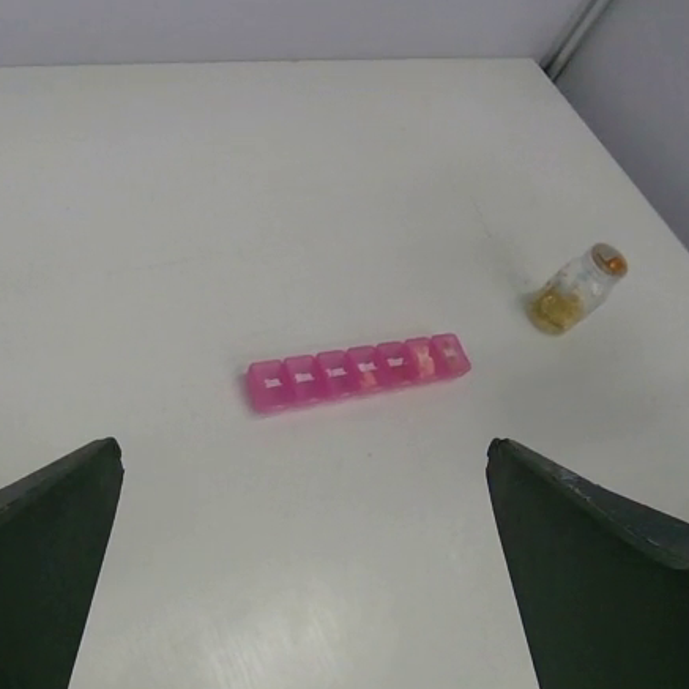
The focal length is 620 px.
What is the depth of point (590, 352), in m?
0.630
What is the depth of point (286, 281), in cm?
55.6
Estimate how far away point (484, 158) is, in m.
0.738
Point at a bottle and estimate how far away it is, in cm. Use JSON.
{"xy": [580, 286], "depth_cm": 57.7}
